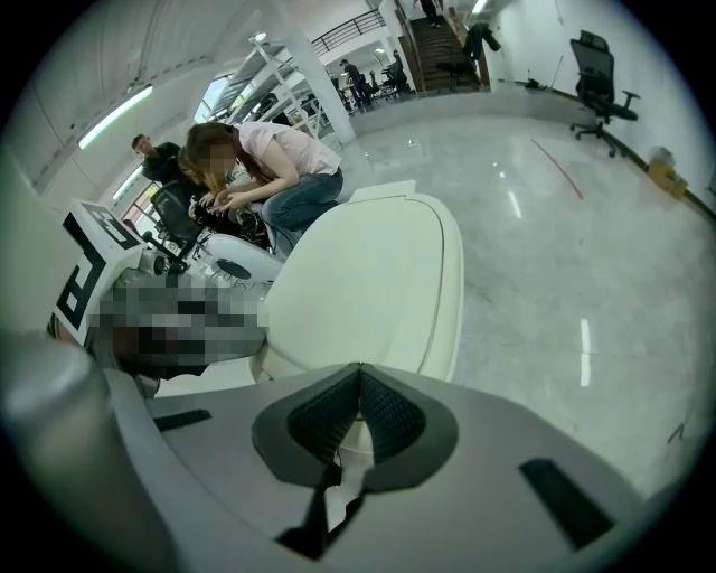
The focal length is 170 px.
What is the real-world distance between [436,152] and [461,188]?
57.0cm

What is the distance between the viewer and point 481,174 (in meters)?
0.709

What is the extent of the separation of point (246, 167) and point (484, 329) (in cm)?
108.2

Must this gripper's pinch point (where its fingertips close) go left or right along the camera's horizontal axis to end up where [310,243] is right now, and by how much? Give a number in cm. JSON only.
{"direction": "left", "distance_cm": 5.7}

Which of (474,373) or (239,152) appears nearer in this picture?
(474,373)

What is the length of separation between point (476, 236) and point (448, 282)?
1.897 feet

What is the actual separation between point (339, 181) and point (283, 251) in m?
0.470

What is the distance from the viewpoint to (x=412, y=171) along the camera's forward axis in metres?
0.953

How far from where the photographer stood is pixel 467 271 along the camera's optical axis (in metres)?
0.503

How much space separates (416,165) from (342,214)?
3.711ft

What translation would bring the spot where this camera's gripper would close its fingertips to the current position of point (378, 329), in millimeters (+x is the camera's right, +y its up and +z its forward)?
(21, 17, 24)

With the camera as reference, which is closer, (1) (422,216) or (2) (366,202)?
(1) (422,216)

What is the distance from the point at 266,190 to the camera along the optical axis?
0.611 metres

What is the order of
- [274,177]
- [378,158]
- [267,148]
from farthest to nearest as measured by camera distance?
[378,158] > [274,177] > [267,148]

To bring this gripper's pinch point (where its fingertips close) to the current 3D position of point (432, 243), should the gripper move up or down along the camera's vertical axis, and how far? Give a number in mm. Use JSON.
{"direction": "up", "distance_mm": 91}

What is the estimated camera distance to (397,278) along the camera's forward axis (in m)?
0.142

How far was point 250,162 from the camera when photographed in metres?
0.565

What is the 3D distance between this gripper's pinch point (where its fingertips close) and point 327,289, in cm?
7.7

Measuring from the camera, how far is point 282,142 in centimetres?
55.1

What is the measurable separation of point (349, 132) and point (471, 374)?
3.059 m

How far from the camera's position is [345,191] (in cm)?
114.1

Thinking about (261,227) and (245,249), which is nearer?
(245,249)

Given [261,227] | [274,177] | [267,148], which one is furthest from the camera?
[261,227]

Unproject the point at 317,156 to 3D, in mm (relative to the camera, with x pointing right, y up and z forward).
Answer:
(-206, 610, 679)

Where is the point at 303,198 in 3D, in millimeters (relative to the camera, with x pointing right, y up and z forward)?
(-254, 382, 689)

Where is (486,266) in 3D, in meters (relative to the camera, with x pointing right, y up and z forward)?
(0.414, 0.056, 0.481)

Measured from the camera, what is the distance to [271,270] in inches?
29.60
